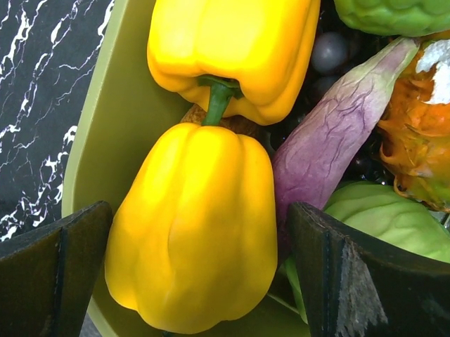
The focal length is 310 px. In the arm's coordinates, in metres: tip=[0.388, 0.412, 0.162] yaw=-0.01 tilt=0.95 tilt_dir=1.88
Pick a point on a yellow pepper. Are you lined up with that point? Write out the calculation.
Yellow pepper: at (229, 45)
Spot straight below the gripper: (199, 206)
Offset right in the image ~ 0.025 m
Offset up in the image ~ 0.063 m
Image right, in the arm's axes = (cos(yaw), sin(yaw)) = (cos(-0.01), sin(-0.01)) = (1.000, -0.010)
Image up, in the arm's axes = (-sin(yaw), cos(yaw)) = (0.010, 1.000)
Move = offset right * image right + offset up * image up = 0.025 * (1.000, -0.010) + 0.063 * (0.010, 1.000) = (0.026, 0.063) m
Goal = tip + move = (0.388, 0.412) + (0.026, 0.063) = (0.414, 0.475) m
Length of the move = sqrt(0.026**2 + 0.063**2) = 0.068 m
Lined up (within 0.02 m)? 0.068 >= 0.02, so no
